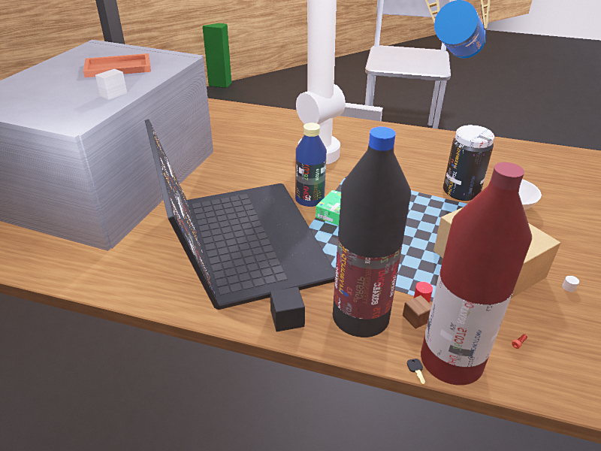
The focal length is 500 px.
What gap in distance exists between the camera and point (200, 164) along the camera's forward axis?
3.722 ft

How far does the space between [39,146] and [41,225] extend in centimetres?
18.5

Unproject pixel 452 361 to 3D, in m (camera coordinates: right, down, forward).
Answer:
(0.198, 0.177, 0.655)

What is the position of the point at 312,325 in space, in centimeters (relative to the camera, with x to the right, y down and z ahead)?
(1.8, 15.0, 76.2)

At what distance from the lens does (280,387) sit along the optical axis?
162.9cm

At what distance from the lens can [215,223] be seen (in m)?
0.939

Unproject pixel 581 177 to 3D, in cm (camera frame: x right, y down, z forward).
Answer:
(61.9, -10.7, 110.8)

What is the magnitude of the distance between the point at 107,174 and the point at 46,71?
302 mm

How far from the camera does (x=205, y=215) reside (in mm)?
962

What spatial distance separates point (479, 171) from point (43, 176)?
0.790 meters

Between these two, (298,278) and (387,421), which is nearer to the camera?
(298,278)

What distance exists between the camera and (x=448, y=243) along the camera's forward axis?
1.938ft

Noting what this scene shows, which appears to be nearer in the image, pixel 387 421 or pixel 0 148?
pixel 0 148

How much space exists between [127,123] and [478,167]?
656mm

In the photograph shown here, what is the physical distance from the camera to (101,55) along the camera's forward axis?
1045 mm

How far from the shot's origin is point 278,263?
0.853m

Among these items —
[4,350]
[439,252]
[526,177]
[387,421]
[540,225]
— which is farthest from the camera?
[4,350]

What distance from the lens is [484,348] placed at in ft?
2.093

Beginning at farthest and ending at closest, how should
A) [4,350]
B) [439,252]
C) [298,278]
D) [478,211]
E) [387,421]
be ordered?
1. [4,350]
2. [387,421]
3. [439,252]
4. [298,278]
5. [478,211]

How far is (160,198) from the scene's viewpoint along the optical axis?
1.010m

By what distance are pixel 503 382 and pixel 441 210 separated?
15.76 inches

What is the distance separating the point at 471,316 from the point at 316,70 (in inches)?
24.57
